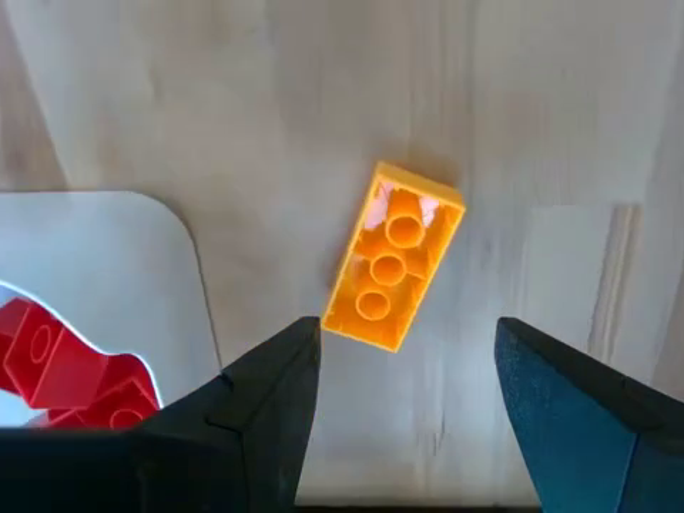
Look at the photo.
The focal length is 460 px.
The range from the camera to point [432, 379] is twenty centimetres.
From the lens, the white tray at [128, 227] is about sixteen centimetres away.
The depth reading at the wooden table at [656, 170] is fifteen centimetres.
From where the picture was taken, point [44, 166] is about eighteen centimetres away.
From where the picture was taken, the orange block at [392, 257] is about seventeen centimetres away.
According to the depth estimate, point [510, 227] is seventeen centimetres from the camera.
